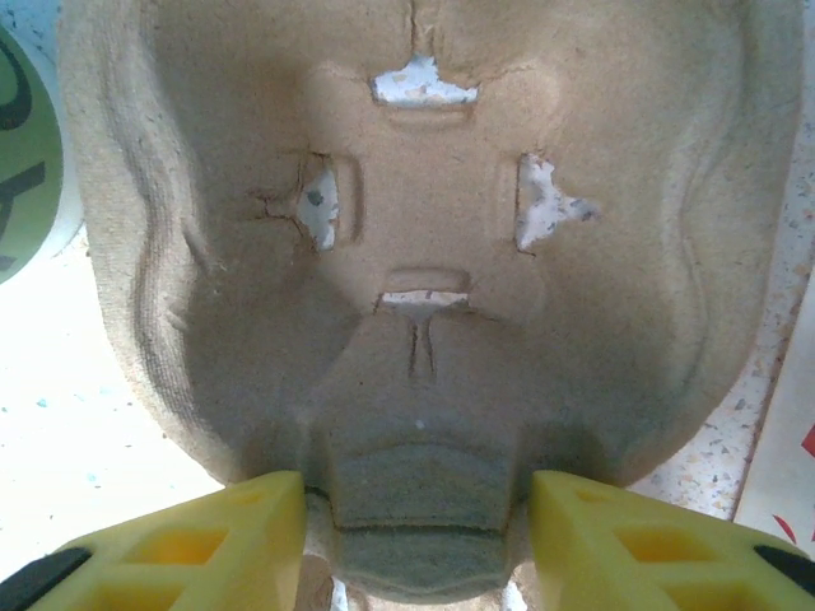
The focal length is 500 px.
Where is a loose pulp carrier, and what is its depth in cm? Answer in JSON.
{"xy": [420, 255], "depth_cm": 11.6}
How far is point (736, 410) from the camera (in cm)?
12.5
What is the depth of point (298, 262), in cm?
10.9
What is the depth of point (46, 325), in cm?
12.5
